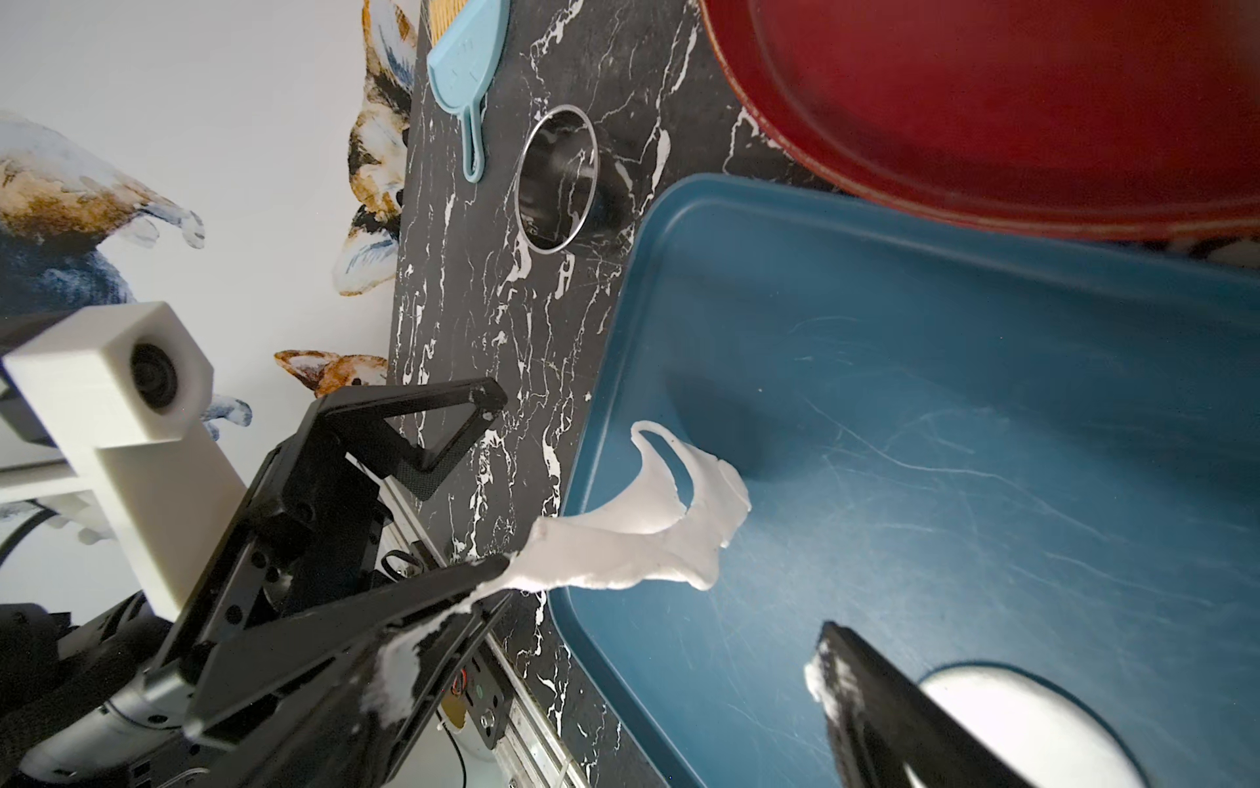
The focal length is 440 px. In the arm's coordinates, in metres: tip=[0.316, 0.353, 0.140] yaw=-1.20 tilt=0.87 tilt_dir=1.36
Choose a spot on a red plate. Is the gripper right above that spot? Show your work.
Red plate: pixel (1070, 119)
Going straight down, the gripper lands at: (823, 525)
Offset right in the picture ≈ 0.067 m
Offset up in the picture ≈ 0.127 m
Picture right, in the arm's axes = (cos(yaw), sin(yaw)) = (cos(-1.20), sin(-1.20)) = (0.362, -0.932)
Picture up, in the arm's axes = (-sin(yaw), cos(yaw)) = (0.932, 0.362)
Move = offset right * picture right + offset up * picture up = 0.067 * (0.362, -0.932) + 0.127 * (0.932, 0.362) = (0.143, -0.016) m
New position = tip + move = (0.316, 0.353) + (0.143, -0.016) = (0.459, 0.337) m
Distance to move = sqrt(0.143^2 + (-0.016)^2) = 0.144 m
Lined up (within 0.02 m)? 0.144 >= 0.02, so no
